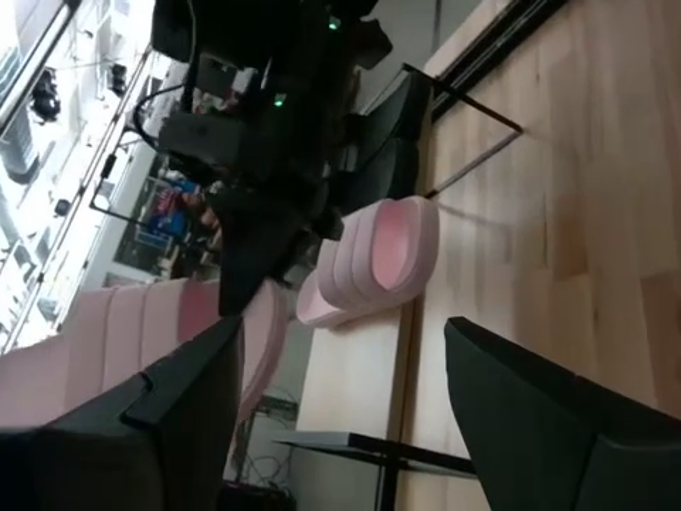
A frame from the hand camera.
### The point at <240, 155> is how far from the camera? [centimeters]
23 centimeters.

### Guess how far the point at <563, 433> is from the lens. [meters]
0.06 meters.

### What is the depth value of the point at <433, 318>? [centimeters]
63 centimeters.

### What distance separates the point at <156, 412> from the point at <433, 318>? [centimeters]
59 centimeters.

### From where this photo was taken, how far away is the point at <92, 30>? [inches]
169 inches.

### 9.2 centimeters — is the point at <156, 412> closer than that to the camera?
Yes.

